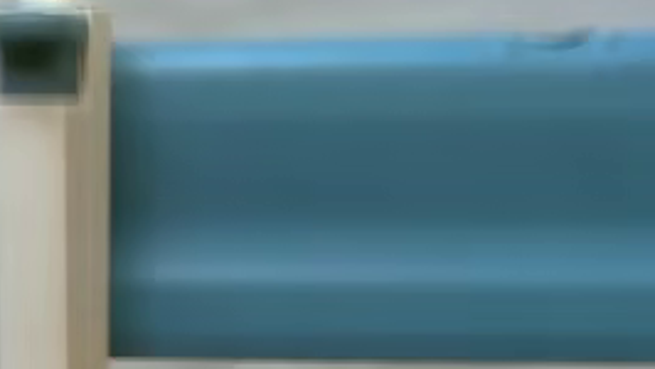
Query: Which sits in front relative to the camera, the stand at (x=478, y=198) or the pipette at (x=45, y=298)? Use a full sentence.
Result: Of the pipette at (x=45, y=298) and the stand at (x=478, y=198), the one nearer the lens is the pipette.
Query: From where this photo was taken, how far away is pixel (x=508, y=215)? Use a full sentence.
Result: Pixel (x=508, y=215) is at a depth of 18 cm.
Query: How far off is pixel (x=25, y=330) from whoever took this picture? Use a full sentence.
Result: Pixel (x=25, y=330) sits 14 cm from the camera.
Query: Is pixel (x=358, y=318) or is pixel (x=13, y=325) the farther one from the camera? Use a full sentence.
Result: Of pixel (x=358, y=318) and pixel (x=13, y=325), the one with the larger depth is pixel (x=358, y=318).
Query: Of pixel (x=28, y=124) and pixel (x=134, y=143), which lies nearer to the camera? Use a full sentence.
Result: Looking at pixel (x=28, y=124) and pixel (x=134, y=143), what sits nearer the lens is pixel (x=28, y=124).
